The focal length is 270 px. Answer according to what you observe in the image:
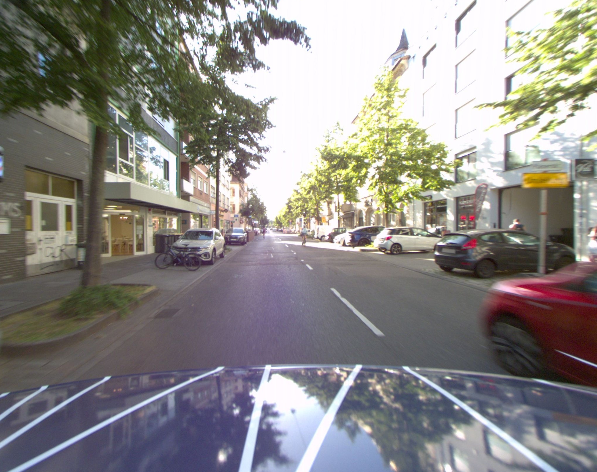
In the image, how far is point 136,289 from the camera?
266 inches

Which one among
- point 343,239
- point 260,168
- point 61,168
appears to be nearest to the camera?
point 61,168

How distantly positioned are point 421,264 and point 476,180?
840cm

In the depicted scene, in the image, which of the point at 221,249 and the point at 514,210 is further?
the point at 514,210

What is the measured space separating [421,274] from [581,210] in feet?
24.2

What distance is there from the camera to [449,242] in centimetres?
946

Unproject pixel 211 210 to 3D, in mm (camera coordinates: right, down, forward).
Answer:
(-10083, -2896, 29242)

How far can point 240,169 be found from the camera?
17044 millimetres

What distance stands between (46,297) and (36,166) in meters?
3.93

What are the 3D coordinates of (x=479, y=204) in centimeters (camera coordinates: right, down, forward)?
(1034, -184, 1690)

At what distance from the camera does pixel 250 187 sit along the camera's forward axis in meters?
66.6

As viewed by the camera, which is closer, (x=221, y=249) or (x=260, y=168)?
(x=221, y=249)

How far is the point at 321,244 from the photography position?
2728 cm

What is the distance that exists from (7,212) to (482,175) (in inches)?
837

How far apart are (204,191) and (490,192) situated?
22991 millimetres

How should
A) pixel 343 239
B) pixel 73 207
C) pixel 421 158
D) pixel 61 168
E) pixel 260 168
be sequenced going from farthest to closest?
pixel 343 239 → pixel 260 168 → pixel 421 158 → pixel 73 207 → pixel 61 168

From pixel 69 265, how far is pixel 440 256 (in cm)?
1246

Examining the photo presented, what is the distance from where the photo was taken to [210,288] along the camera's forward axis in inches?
294

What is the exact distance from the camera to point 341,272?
10.1 metres

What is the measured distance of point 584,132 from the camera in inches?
469

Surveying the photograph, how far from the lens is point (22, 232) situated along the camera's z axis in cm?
634

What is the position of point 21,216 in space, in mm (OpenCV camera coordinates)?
(-7366, -515, 6275)

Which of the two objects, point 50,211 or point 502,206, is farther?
point 502,206
